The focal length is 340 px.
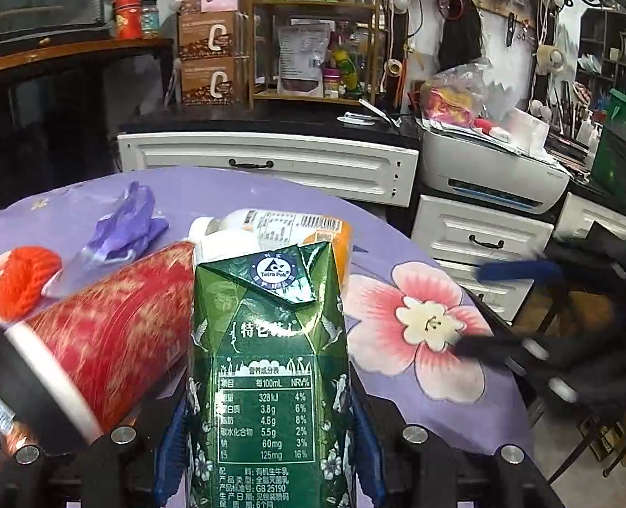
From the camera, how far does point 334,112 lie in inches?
34.31

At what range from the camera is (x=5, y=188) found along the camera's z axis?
3.160 feet

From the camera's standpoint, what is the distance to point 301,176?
32.07 inches

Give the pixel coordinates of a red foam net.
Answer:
(29, 275)

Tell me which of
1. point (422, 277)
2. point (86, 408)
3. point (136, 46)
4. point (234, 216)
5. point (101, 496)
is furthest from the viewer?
point (136, 46)

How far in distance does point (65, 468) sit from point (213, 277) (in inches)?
2.77

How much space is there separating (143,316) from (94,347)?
3.5 centimetres

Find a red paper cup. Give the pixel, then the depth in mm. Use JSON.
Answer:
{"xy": [115, 333], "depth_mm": 146}

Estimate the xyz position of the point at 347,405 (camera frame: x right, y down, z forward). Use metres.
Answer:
(0.011, 0.041, 0.087)

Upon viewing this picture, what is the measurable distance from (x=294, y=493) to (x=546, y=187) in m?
0.897

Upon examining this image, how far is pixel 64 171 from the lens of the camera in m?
1.223

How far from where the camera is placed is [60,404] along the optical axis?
0.108 metres

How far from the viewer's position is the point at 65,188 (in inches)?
18.29

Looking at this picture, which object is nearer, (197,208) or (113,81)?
(197,208)

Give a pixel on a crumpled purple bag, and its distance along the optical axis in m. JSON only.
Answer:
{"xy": [128, 231], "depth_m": 0.264}

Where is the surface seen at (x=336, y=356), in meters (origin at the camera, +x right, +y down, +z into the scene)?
(0.007, 0.028, 0.091)

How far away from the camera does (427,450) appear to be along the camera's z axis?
2.69 inches

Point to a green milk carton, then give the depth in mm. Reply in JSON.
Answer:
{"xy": [270, 411], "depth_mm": 80}

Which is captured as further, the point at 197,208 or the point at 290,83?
the point at 290,83

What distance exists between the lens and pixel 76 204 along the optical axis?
0.413m

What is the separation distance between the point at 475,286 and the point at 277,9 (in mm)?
959

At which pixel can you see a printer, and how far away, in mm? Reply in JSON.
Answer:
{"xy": [492, 173], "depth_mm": 708}
